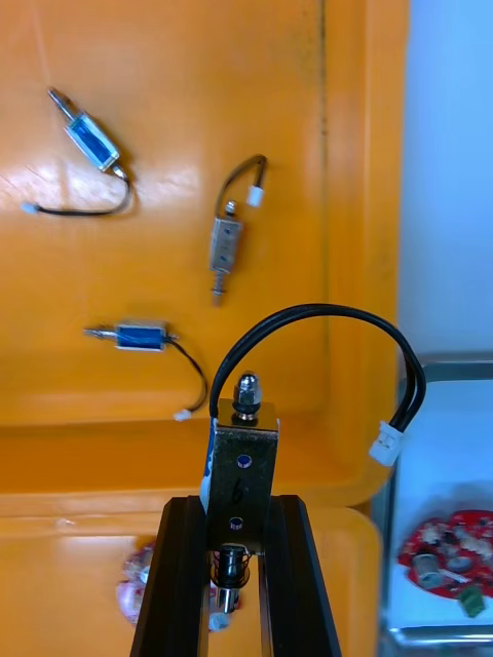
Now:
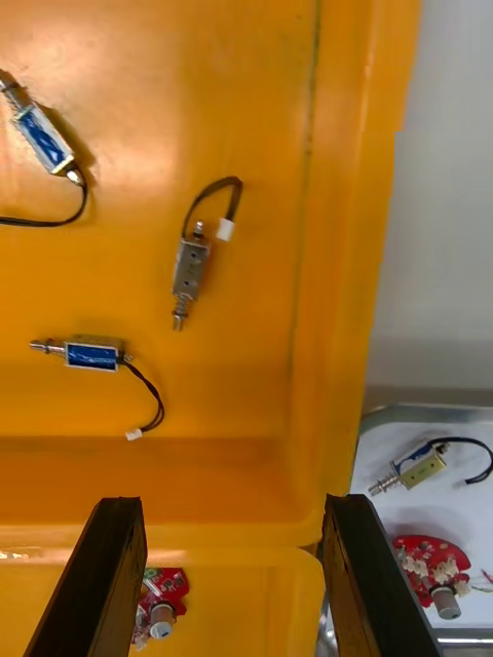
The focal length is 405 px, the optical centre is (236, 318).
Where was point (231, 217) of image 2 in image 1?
[259, 184]
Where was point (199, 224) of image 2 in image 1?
[231, 204]
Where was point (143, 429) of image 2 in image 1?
[190, 409]
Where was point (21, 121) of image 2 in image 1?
[73, 129]
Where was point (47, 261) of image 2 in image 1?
[98, 252]
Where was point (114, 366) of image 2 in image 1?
[161, 346]
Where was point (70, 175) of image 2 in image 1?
[116, 170]
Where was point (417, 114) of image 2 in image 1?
[422, 87]
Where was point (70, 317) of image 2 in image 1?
[119, 303]
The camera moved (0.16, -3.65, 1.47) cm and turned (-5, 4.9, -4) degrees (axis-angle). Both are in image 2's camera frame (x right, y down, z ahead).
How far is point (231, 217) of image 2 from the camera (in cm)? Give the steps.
Same point in image 1: (259, 184)
Lens distortion: small
With the camera's turn undone = (259, 184) rotated by (5, -4.9, 4) degrees = (235, 145)
Disparity in y = 145 - 217 = -72 px
Pixels from centre = 145 - 318 = -173 px
Depth = (focal length * move down - pixels from centre * move ahead) / disparity = (405 * (-3.65) - (-173) * 1.47) / (-72) = (-1478.25 - (-254.31)) / (-72) = -1223.94 / (-72) = 17.0 cm
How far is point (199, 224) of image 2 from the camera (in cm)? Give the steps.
Same point in image 1: (231, 204)
Lens distortion: small
With the camera's turn undone = (231, 204) rotated by (5, -4.9, 4) degrees = (205, 163)
Disparity in y = 163 - 224 = -61 px
Pixels from centre = 163 - 318 = -155 px
Depth = (focal length * move down - pixels from centre * move ahead) / disparity = (405 * (-3.65) - (-155) * 1.47) / (-61) = (-1478.25 - (-227.85)) / (-61) = -1250.4 / (-61) = 20.5 cm
